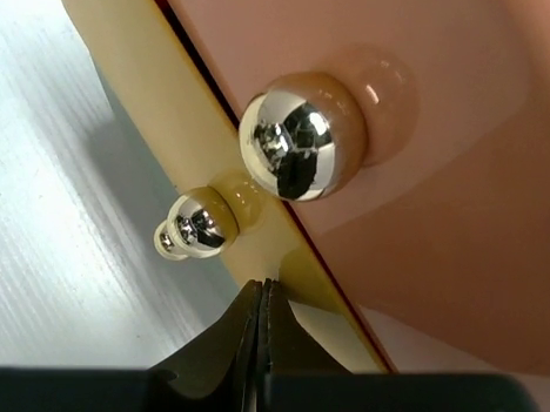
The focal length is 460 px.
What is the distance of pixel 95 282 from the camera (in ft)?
0.86

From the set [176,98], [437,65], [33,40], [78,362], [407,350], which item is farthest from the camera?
[33,40]

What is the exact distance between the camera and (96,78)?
0.931 feet

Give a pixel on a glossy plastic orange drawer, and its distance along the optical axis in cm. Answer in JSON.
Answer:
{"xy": [493, 211], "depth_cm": 6.9}

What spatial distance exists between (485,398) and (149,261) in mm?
257

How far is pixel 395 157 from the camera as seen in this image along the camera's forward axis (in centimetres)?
7.9

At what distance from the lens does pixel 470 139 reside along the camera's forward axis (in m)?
0.07

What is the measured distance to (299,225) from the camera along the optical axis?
122 mm

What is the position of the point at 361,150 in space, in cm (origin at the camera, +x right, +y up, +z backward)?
(1.5, 1.0, -8.1)

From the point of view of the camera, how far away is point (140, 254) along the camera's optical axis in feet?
0.89

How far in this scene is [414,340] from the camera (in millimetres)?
103

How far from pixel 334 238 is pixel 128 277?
189mm

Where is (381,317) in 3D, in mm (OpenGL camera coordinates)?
(26, -27, -110)

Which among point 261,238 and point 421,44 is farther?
point 261,238

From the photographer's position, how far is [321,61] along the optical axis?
0.08 metres

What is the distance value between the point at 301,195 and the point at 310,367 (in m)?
0.03

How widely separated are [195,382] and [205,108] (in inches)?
3.10

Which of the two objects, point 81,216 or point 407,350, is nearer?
point 407,350
